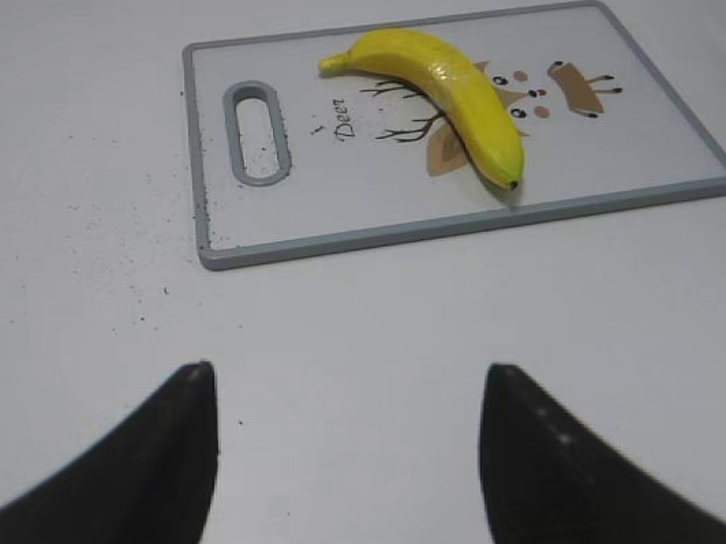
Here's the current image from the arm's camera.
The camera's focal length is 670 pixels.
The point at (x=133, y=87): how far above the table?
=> It's 0.0cm up.
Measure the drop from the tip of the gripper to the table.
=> The drop is 21.8cm.
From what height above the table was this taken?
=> The camera is at 33.2cm.
